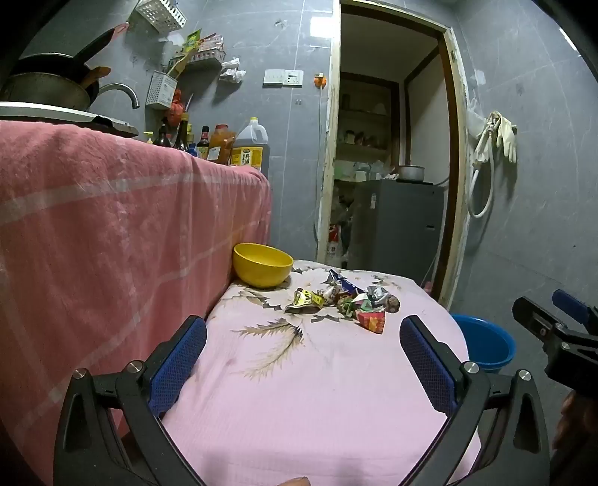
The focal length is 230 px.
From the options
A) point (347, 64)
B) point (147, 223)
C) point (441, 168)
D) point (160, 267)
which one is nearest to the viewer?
point (147, 223)

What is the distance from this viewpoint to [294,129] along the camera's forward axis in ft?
2.813

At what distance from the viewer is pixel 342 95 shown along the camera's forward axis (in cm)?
192.7

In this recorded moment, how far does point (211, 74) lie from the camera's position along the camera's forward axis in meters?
0.777

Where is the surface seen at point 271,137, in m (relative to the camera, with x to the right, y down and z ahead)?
(-0.118, -0.473, 0.864)

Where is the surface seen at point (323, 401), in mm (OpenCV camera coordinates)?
(25, 164, 213)

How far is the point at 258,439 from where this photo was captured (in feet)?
0.519

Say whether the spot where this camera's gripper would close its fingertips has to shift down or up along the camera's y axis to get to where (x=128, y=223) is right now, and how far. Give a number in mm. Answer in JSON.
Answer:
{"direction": "up", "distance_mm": 56}

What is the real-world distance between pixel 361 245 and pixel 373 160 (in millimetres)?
1116

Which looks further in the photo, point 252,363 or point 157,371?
point 252,363

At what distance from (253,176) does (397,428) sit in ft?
1.858

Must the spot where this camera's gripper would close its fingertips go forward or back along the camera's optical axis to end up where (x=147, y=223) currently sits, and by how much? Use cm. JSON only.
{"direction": "forward", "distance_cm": 3.0}

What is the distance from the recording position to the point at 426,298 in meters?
0.459

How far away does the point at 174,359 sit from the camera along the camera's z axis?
0.073 metres

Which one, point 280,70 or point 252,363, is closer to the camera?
point 252,363

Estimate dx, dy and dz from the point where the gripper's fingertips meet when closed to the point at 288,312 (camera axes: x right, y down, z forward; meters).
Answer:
(-0.020, 0.069, 0.257)

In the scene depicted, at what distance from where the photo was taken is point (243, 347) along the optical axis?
289 millimetres

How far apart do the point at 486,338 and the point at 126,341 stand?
2.591 ft

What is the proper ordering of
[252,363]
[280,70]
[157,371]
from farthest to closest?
[280,70], [252,363], [157,371]

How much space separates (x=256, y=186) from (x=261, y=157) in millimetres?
230

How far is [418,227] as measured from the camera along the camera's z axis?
132.5 centimetres

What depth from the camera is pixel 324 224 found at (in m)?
0.958

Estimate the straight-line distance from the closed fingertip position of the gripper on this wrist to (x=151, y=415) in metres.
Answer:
0.099

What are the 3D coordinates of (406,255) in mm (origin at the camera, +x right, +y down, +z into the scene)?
(676, 20, 1361)

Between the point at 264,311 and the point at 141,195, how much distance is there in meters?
0.280

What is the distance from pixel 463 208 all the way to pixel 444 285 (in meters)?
0.420

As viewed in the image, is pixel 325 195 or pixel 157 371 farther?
pixel 325 195
